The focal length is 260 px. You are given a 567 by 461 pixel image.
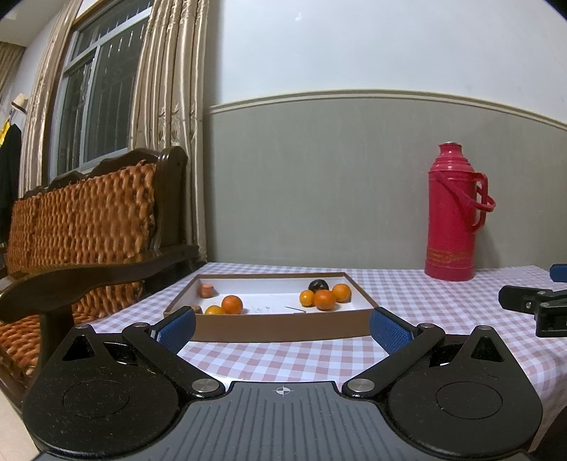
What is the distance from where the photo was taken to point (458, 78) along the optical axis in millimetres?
638

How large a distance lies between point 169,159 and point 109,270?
428 mm

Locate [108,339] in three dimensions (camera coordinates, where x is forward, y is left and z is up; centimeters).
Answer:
(7.6, 6.4, -3.5)

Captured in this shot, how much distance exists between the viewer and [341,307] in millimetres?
491

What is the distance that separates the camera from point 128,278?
0.54 m

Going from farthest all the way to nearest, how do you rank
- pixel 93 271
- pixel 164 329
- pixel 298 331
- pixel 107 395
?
pixel 93 271, pixel 298 331, pixel 164 329, pixel 107 395

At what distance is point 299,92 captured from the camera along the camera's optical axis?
77.7 cm

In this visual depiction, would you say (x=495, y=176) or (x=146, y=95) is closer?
(x=495, y=176)

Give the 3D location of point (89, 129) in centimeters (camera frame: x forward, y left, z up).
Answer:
(117.5, 118.1, 69.2)

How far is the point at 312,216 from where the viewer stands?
0.83 metres

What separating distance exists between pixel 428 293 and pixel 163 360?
1.979ft

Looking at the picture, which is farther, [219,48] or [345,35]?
[219,48]

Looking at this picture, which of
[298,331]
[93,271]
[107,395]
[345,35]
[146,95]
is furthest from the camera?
[146,95]

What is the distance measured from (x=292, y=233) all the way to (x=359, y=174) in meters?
0.28

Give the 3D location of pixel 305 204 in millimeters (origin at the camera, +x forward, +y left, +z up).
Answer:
(829, -69, 125)

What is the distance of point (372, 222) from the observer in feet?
2.57

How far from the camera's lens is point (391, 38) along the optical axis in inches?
26.61

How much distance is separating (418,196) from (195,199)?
731 millimetres

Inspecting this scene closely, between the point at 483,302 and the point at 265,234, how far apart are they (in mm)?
678

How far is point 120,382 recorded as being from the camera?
0.05 metres

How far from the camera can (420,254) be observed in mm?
756

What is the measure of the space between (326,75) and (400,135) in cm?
32.5

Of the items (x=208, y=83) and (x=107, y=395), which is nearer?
(x=107, y=395)
